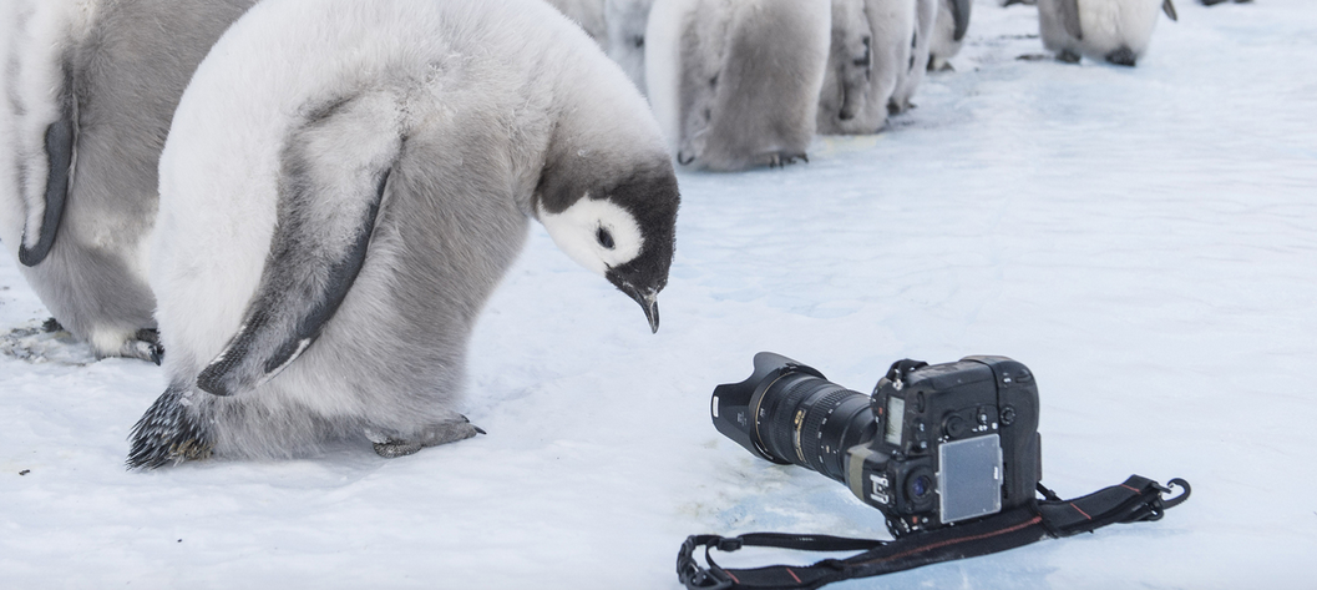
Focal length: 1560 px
Guess how far the dslr camera is from the lens. Report lengths in m.
1.28
Exceeds 0.3 meters in width: the dslr camera? Reply YES or NO.
NO
If you measured the longest edge of the dslr camera and of the zoom ring on lens at (816, 427), which would be greater?
dslr camera
Can the hand, opened 0.05 meters, get around the lens barrel? Reply YES or NO.
NO
What's the spatial distance between the dslr camera at (898, 434) and the zoom ring on lens at (816, 427), in m?
0.13
Report the depth value at the lens barrel. Report lengths in m.
1.42
